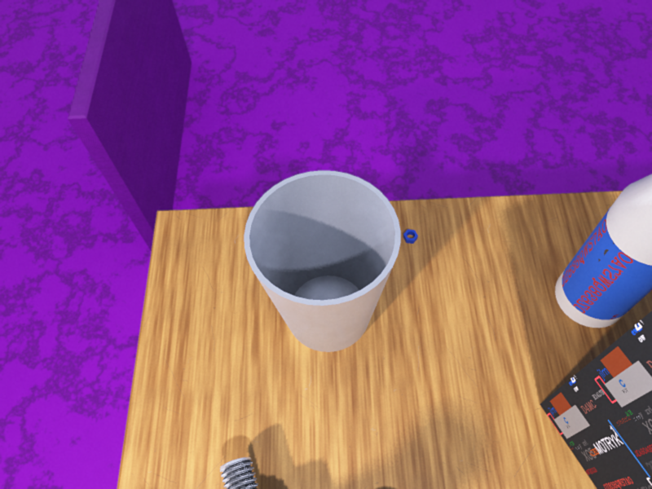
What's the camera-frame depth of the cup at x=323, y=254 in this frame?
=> 39.7 cm
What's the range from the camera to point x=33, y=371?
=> 134.3 cm
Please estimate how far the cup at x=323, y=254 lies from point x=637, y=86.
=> 172.1 cm
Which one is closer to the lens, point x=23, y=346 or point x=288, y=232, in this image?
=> point x=288, y=232
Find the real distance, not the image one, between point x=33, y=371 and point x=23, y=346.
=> 7.5 cm
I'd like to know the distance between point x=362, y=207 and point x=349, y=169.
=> 128.5 cm
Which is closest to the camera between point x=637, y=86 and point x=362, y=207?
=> point x=362, y=207
